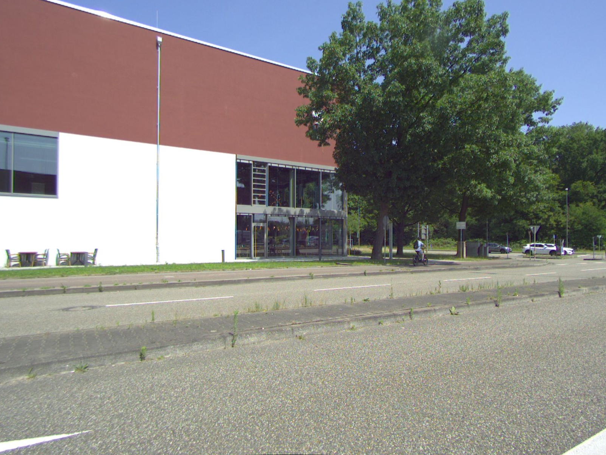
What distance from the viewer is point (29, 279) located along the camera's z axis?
467 inches

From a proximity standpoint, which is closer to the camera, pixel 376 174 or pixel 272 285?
pixel 272 285

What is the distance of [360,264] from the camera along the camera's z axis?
2022 centimetres

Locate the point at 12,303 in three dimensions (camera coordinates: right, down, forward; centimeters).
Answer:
(-668, 169, 833)

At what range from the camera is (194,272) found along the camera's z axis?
589 inches

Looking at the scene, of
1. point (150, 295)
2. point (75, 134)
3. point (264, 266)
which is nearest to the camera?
point (150, 295)

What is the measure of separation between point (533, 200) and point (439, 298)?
38.3 metres

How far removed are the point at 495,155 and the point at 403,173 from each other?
16.4ft

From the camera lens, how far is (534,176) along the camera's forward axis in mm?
33794

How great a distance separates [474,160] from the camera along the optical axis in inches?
897

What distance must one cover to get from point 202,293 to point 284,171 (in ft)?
79.1

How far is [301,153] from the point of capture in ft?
96.6

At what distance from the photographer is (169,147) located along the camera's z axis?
23.9m

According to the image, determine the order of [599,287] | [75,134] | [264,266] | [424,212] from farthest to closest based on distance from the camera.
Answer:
1. [424,212]
2. [75,134]
3. [264,266]
4. [599,287]

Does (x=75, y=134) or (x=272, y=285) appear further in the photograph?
(x=75, y=134)

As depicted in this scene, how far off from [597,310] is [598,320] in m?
1.01

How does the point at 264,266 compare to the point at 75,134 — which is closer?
the point at 264,266

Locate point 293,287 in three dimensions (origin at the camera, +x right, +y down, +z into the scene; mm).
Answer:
(-306, 1751, 11395)

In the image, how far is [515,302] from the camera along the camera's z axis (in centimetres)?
811

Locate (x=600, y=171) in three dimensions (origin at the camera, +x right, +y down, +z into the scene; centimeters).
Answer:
(6029, -1087, 7810)

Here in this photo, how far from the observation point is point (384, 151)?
22053 mm

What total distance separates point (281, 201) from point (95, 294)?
25080mm

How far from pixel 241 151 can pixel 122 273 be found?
14.9 m
